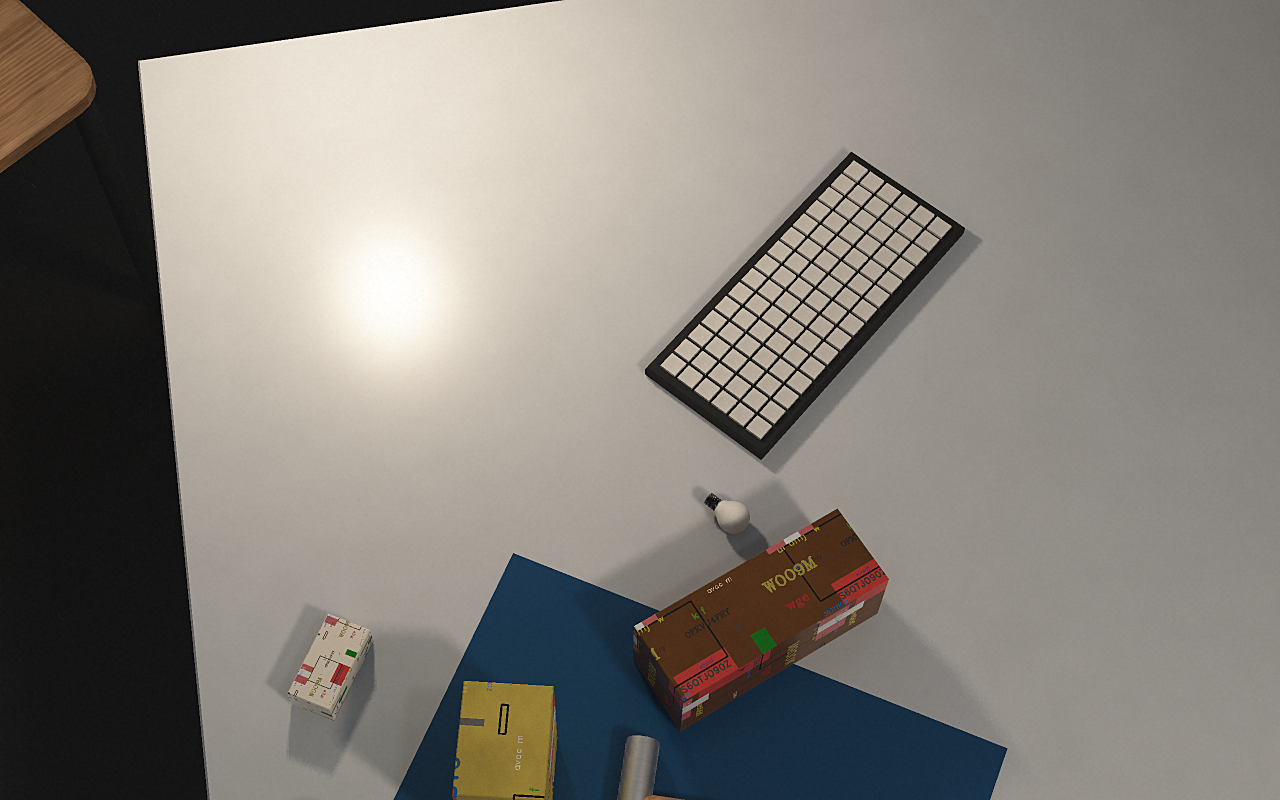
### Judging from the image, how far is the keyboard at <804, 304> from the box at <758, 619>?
0.33 m

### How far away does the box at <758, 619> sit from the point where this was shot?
1.55 m

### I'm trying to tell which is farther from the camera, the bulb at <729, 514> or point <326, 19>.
Point <326, 19>

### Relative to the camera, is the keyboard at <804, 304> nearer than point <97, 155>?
Yes

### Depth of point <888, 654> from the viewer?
1.62 m

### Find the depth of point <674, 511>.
1.68 m

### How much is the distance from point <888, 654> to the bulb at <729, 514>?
0.17 m

